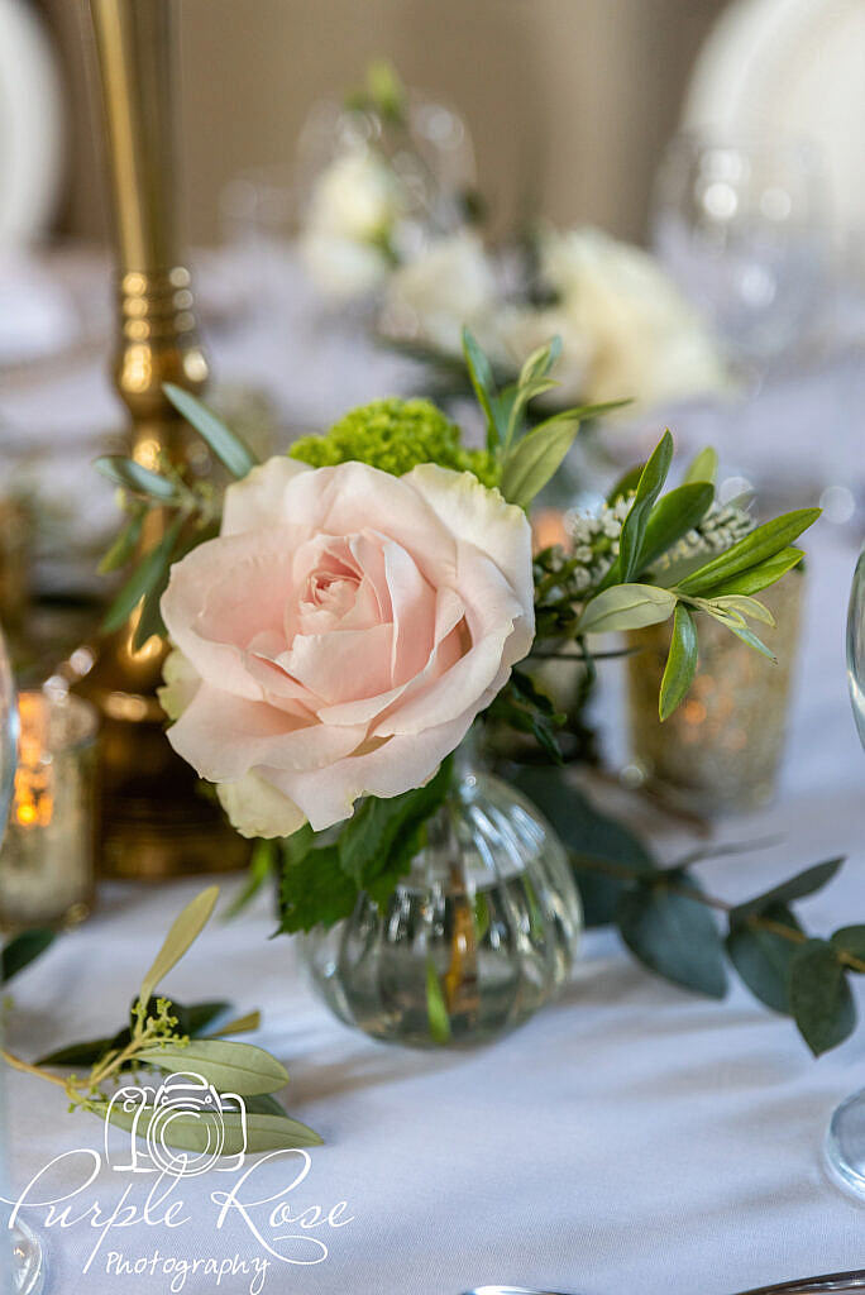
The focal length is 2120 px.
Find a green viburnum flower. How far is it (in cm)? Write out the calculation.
Position in the image: (395, 440)
Endpoints: (296, 440), (491, 455)
Span in pixels = √((491 - 296)² + (455 - 440)²) = 196 px
Real span ≈ 5.2 cm
Depth = focal length × real span / span in pixels = 2120 × 5.2 / 196 = 56.2 cm
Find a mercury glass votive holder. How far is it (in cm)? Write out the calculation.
Position in the image: (716, 711)
Endpoints: (669, 804), (794, 572)
Span in pixels = √((794 - 669)² + (804 - 572)²) = 264 px
Real span ≈ 9.2 cm
Depth = focal length × real span / span in pixels = 2120 × 9.2 / 264 = 73.9 cm
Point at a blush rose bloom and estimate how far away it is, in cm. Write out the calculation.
Position in the image: (342, 636)
Endpoints: (200, 773), (495, 491)
Span in pixels = √((495 - 200)² + (773 - 491)²) = 408 px
Real span ≈ 10.3 cm
Depth = focal length × real span / span in pixels = 2120 × 10.3 / 408 = 53.5 cm
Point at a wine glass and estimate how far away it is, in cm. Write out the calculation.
Position in the image: (748, 238)
Endpoints: (716, 138), (780, 353)
Span in pixels = √((780 - 716)² + (353 - 138)²) = 224 px
Real span ≈ 11.2 cm
Depth = focal length × real span / span in pixels = 2120 × 11.2 / 224 = 106.0 cm
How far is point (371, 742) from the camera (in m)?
0.54
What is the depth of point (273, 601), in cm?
54.8
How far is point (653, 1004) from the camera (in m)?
0.63
